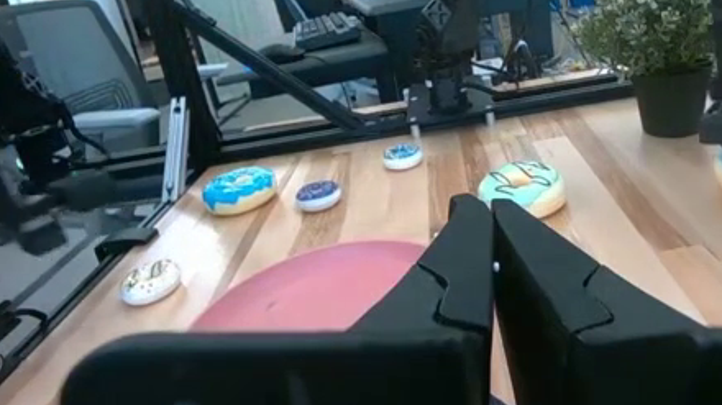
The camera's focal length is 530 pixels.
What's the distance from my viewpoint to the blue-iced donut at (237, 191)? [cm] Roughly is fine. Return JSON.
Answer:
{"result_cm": 61}
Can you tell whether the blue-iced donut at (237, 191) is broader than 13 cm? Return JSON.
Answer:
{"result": false}
